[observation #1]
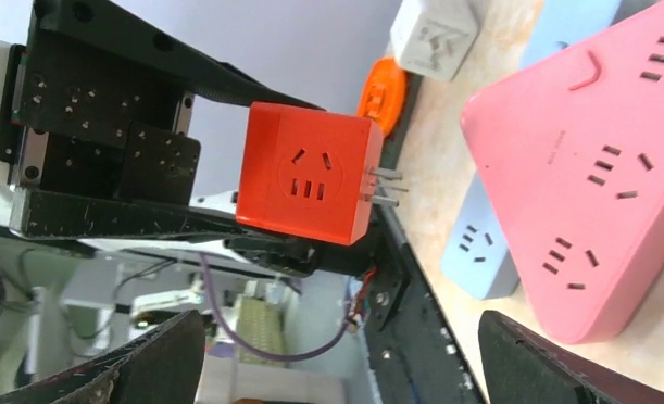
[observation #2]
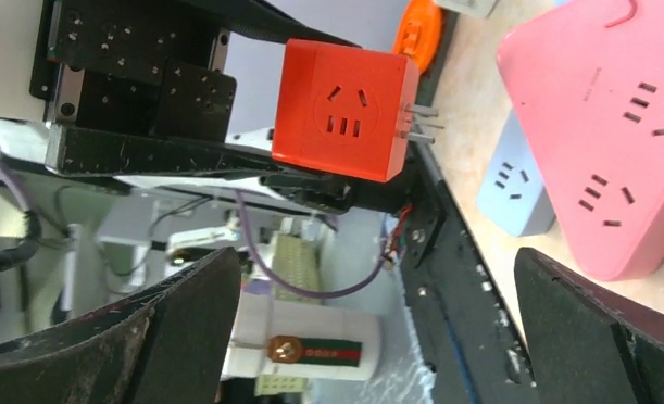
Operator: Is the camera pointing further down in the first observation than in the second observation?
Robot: no
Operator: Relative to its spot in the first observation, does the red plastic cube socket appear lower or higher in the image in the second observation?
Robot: higher
